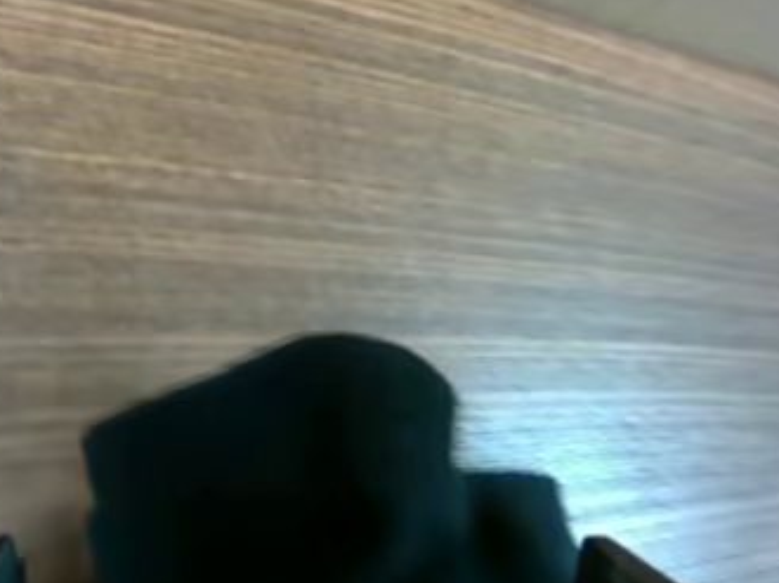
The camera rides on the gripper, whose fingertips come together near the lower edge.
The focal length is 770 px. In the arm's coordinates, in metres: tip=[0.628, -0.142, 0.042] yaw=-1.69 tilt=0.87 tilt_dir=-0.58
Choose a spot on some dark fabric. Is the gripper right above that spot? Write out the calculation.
Dark fabric: at (334, 577)
Spot straight below the gripper: (180, 561)
Offset right in the image: about 0.030 m
Offset up in the image: about -0.003 m
Image right, in the arm's axes = (cos(yaw), sin(yaw)) = (cos(-1.69), sin(-1.69)) = (-0.119, -0.993)
Image up, in the arm's axes = (-sin(yaw), cos(yaw)) = (0.993, -0.119)
Move = offset right * image right + offset up * image up = 0.030 * (-0.119, -0.993) + (-0.003) * (0.993, -0.119) = (-0.007, -0.029) m
New position = tip + move = (0.628, -0.142) + (-0.007, -0.029) = (0.621, -0.171) m
Distance to move = sqrt((-0.007)^2 + (-0.029)^2) = 0.030 m
Lined up (within 0.02 m)? 0.030 >= 0.02, so no
